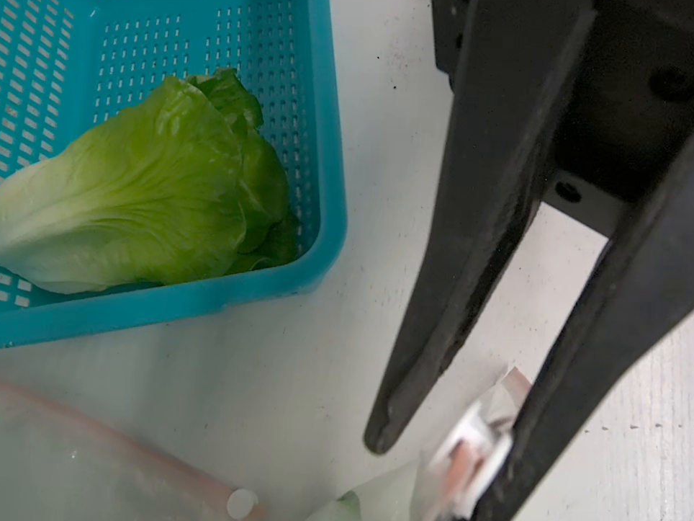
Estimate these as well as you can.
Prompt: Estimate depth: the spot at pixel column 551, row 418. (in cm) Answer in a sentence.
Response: Relative to the camera, the spot at pixel column 551, row 418 sits at a depth of 8.0cm.

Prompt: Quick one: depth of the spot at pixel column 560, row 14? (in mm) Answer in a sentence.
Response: In this image, the depth of the spot at pixel column 560, row 14 is roughly 76mm.

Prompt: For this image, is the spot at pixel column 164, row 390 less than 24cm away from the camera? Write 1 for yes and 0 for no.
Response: 0

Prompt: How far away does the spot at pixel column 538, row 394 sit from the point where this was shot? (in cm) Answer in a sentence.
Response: The spot at pixel column 538, row 394 sits 8.2cm from the camera.

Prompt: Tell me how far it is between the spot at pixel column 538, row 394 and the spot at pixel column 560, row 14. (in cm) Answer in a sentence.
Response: The spot at pixel column 538, row 394 and the spot at pixel column 560, row 14 are 6.2cm apart.

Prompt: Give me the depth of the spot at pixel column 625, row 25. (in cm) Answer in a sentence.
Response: Relative to the camera, the spot at pixel column 625, row 25 sits at a depth of 7.4cm.

